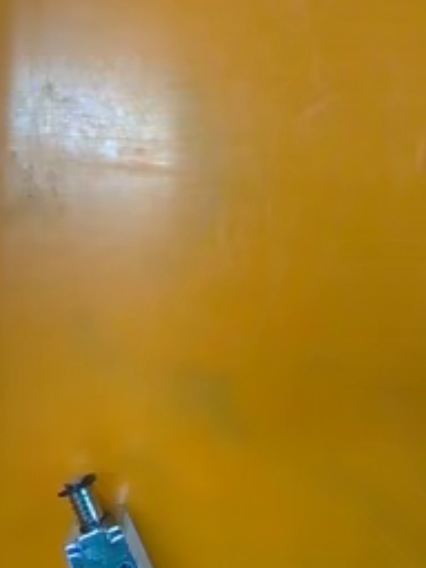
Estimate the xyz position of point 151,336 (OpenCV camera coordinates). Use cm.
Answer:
(-1.0, 0.9, 14.3)

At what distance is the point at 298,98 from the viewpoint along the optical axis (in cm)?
14.2

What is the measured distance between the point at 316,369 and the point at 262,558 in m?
0.033

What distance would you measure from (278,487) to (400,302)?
0.036 meters

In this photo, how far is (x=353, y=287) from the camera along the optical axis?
5.65 inches

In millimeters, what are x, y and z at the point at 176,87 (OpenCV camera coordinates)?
(-6, -31, 142)

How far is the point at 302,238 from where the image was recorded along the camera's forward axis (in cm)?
14.3

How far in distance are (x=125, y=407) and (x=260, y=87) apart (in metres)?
0.056

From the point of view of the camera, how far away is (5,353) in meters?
0.142

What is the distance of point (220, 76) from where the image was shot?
0.466 ft

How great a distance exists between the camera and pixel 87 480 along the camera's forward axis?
142 millimetres

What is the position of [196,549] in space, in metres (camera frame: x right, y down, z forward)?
(-0.003, 0.044, 0.144)

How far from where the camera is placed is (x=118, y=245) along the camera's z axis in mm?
142

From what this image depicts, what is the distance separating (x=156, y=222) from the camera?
14.2 cm

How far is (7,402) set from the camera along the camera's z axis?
142 millimetres

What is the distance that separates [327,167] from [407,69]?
0.065ft

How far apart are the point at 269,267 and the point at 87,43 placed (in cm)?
4.7
